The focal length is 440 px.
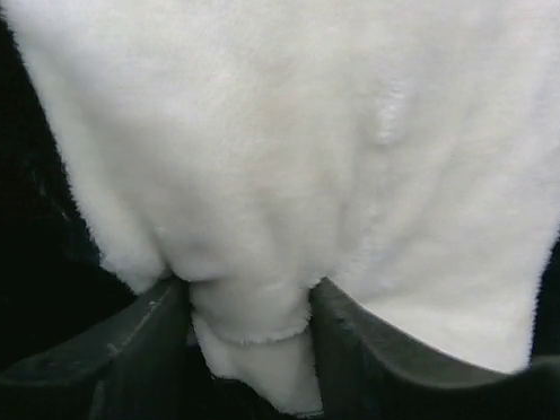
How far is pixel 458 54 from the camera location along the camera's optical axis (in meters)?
0.13

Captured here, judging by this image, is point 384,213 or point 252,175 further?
point 384,213

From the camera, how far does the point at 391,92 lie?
12.1 centimetres

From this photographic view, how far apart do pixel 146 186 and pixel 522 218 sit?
0.385ft

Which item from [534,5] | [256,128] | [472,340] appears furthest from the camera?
[472,340]

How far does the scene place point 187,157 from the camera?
0.348 ft

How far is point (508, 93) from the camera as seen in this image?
13.5 cm

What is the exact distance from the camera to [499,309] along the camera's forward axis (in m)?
0.15

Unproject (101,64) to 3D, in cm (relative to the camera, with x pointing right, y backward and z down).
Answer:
(-4.0, -9.8, -3.3)

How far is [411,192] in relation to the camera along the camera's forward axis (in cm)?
13.6

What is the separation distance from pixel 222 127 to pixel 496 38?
0.272 feet

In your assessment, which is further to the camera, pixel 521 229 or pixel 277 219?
pixel 521 229

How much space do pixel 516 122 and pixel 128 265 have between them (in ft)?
0.40

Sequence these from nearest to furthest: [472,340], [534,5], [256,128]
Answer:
[256,128], [534,5], [472,340]

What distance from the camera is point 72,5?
0.10 metres

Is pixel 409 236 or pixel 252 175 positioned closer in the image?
pixel 252 175

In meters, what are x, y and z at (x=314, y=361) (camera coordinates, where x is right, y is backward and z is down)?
(0.011, -0.138, 0.048)

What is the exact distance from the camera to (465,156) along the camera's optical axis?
138mm

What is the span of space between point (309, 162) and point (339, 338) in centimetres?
4.6

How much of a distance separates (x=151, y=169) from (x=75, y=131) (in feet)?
0.07

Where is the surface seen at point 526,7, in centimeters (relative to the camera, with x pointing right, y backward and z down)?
(6.9, -12.9, -5.6)

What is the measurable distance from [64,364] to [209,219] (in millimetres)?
53

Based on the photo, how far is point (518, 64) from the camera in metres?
0.13
